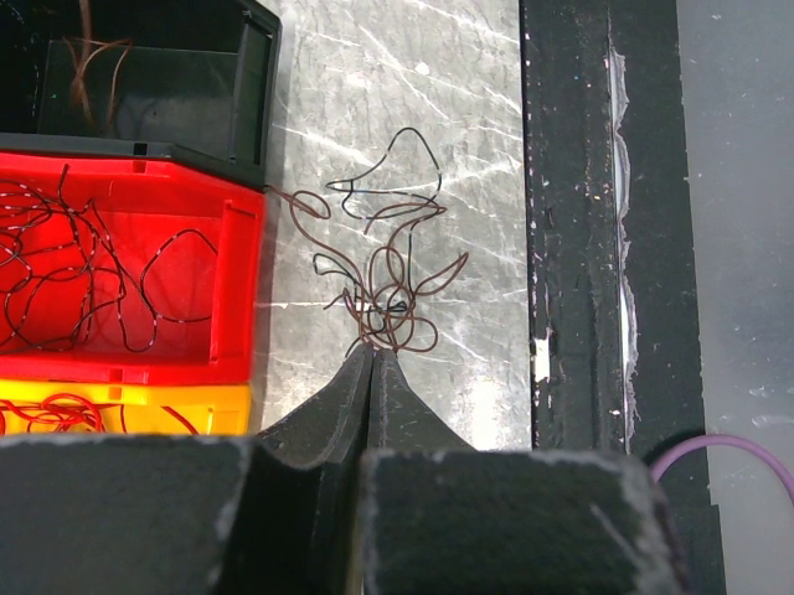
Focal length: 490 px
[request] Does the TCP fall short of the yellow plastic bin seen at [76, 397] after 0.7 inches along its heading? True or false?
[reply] True
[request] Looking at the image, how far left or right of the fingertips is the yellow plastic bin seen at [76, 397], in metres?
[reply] Left: 0.157 metres
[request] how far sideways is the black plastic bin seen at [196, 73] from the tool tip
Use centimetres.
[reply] Left: 14.0 centimetres
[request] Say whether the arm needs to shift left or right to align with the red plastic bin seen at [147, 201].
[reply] Left
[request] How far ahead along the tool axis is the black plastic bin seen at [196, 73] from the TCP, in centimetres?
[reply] About 26.2 centimetres
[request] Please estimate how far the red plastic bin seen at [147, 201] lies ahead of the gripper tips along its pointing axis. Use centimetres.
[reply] About 15.9 centimetres
